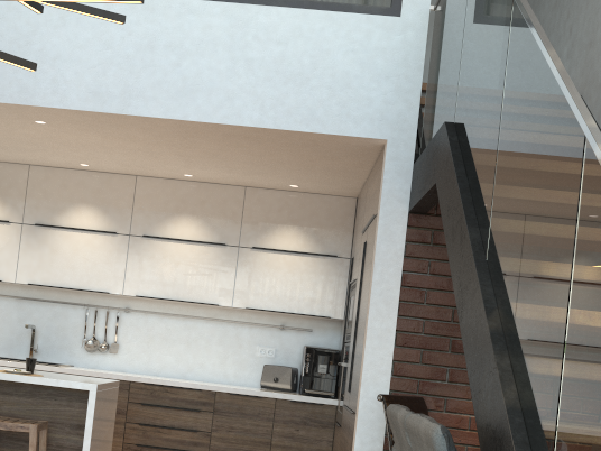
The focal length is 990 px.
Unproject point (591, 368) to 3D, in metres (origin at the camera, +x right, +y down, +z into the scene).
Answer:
(0.63, 0.31, 2.22)

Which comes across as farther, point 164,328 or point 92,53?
point 164,328

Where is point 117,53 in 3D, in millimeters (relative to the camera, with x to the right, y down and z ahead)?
(-1056, -990, 5742)

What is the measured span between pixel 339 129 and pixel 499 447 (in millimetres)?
3173

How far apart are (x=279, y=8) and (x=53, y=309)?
3421 millimetres

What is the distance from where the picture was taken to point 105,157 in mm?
7124

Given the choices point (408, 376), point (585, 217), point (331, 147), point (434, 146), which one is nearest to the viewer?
point (585, 217)

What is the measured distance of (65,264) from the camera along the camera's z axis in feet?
25.1

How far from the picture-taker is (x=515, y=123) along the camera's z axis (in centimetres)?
334

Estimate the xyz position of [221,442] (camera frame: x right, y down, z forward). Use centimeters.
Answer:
(-58, 160, 725)

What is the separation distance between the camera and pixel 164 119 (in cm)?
573

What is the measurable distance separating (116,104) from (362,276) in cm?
188

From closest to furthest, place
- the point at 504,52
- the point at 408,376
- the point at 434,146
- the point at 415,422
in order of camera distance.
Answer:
the point at 415,422
the point at 504,52
the point at 434,146
the point at 408,376

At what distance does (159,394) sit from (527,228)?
4794 mm

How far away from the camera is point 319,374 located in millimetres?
7455

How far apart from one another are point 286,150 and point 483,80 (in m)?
2.40

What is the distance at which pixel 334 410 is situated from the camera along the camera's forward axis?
730 cm

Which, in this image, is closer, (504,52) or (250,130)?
(504,52)

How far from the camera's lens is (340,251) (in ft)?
25.3

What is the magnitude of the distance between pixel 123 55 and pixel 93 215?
88.5 inches

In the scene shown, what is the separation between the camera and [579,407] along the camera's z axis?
2.26 metres

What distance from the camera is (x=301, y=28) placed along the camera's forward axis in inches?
228
